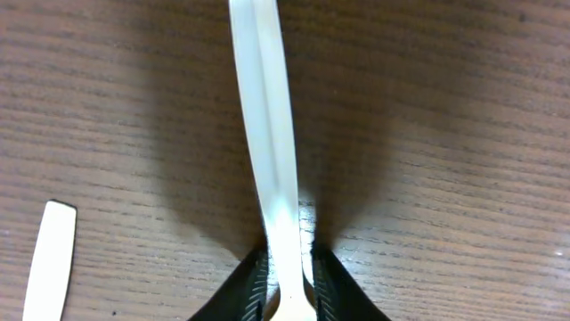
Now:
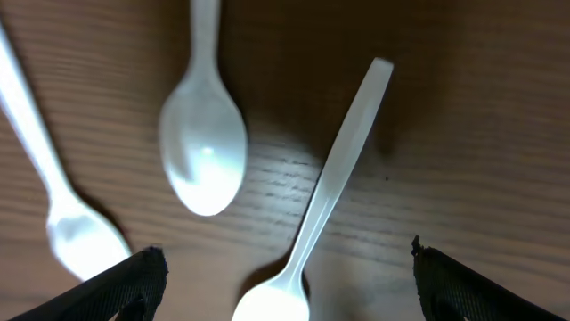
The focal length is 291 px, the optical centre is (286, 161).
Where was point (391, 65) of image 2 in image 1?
[71, 206]
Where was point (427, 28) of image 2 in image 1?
[100, 171]
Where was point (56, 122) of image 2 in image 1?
out of view
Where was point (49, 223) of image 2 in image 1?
out of view
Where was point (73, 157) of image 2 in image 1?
out of view
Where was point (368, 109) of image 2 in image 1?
[61, 247]
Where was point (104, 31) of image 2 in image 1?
out of view
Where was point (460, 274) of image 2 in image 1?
on the gripper
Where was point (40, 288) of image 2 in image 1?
out of view
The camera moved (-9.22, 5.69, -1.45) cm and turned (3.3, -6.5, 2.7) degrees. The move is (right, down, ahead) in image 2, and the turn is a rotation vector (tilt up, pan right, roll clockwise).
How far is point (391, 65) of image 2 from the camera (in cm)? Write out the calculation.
Match in image 1: (71, 206)
Lens distortion: small
Corrected for the turn = (71, 206) rotated by (-3.3, 6.5, -2.7) degrees = (119, 228)
Shift in x = 119 - 391 = -272 px
Pixels from centre = 119 - 286 = -167 px
Depth = (focal length * move right - pixels from centre * move ahead) / shift = (291 * (-9.22) - (-167) * (-1.45)) / (-272) = (-2683.02 - 242.15) / (-272) = -2925.17 / (-272) = 10.8 cm
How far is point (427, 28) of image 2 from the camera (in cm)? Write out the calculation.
Match in image 1: (100, 171)
Lens distortion: small
Corrected for the turn = (100, 171) rotated by (-3.3, 6.5, -2.7) degrees = (144, 194)
Shift in x = 144 - 427 = -283 px
Pixels from centre = 144 - 286 = -142 px
Depth = (focal length * move right - pixels from centre * move ahead) / shift = (291 * (-9.22) - (-142) * (-1.45)) / (-283) = (-2683.02 - 205.9) / (-283) = -2888.92 / (-283) = 10.2 cm
